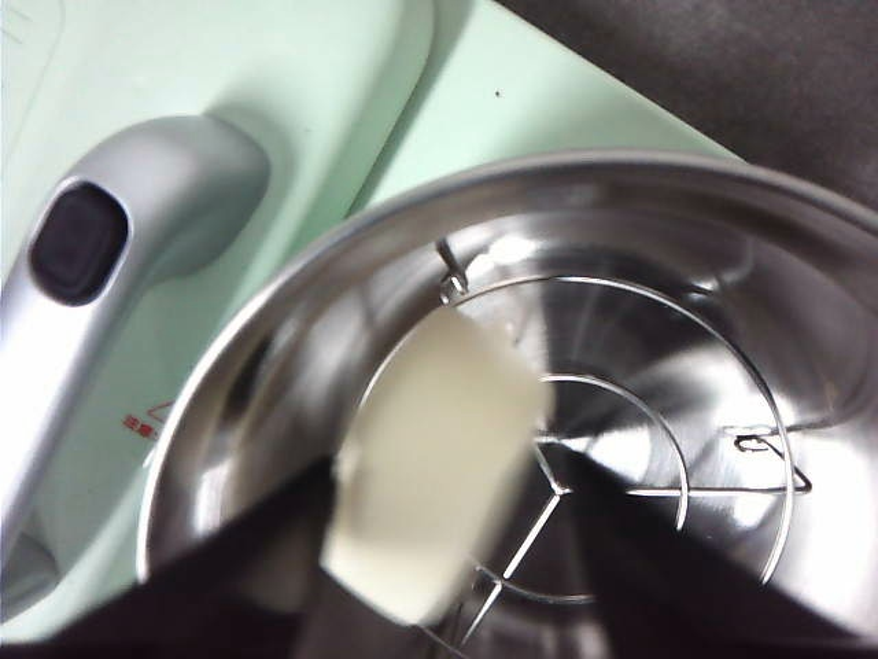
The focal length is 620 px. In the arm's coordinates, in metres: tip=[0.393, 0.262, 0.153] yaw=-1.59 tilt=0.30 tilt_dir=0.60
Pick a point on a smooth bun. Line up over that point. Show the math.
Smooth bun: pixel (432, 468)
Where the gripper would land: (454, 476)
Offset right in the image ≈ -0.003 m
Offset up in the image ≈ 0.005 m
Image right, in the arm's axes = (cos(yaw), sin(yaw)) = (cos(-1.59), sin(-1.59)) = (-0.019, -1.000)
Image up, in the arm's axes = (-sin(yaw), cos(yaw)) = (1.000, -0.019)
Move = offset right × image right + offset up × image up = -0.003 × (-0.019, -1.000) + 0.005 × (1.000, -0.019) = (0.005, 0.003) m
Target = tip + move = (0.393, 0.262) + (0.005, 0.003) = (0.398, 0.265) m
Distance to move = √(0.005² + 0.003²) = 0.006 m
Lined up to begin with (within 0.02 m)? 0.006 < 0.02, so yes
